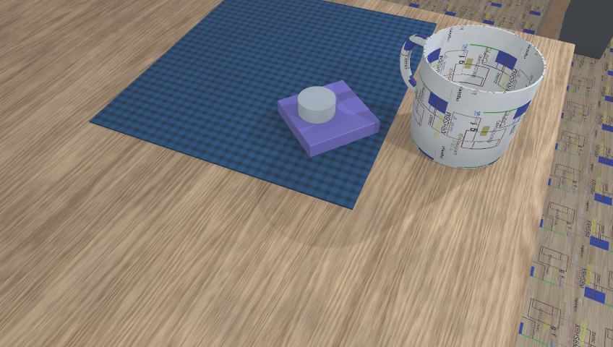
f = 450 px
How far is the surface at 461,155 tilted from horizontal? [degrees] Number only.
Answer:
86
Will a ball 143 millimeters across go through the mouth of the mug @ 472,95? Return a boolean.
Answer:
false
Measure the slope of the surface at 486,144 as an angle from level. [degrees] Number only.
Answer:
87
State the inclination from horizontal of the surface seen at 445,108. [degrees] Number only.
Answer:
89
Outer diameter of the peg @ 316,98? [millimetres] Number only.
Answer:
37
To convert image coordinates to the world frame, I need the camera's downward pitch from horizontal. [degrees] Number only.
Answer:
49
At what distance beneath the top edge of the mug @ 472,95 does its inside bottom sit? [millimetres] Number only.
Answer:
87
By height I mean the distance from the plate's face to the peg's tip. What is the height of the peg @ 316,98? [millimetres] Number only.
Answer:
16
